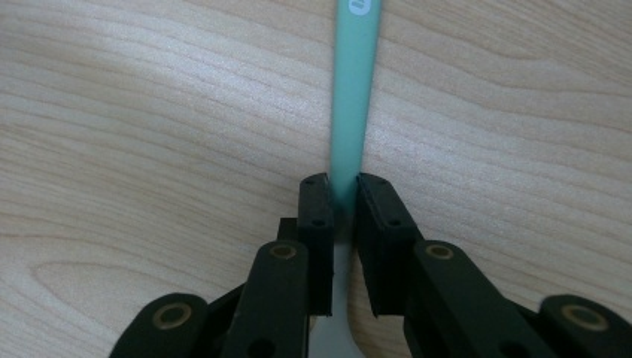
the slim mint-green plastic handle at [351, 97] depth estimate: 10.5 cm
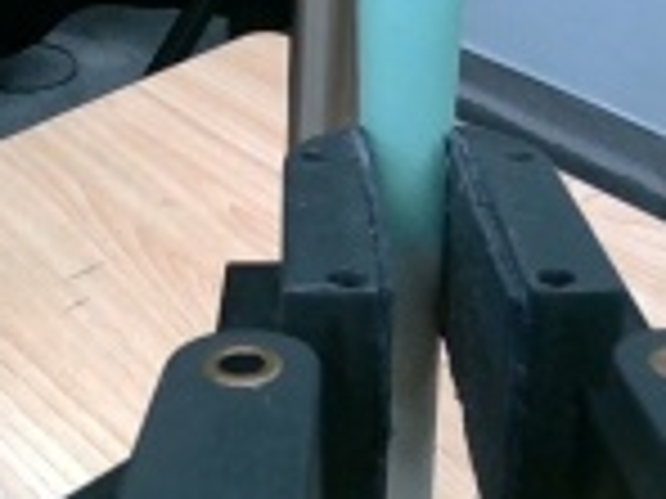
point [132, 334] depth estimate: 51.8 cm
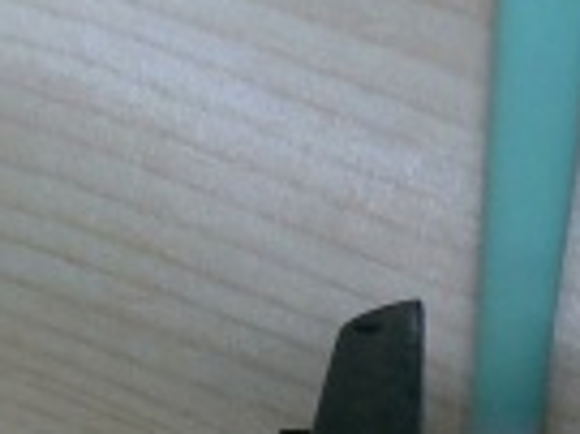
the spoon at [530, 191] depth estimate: 12.4 cm
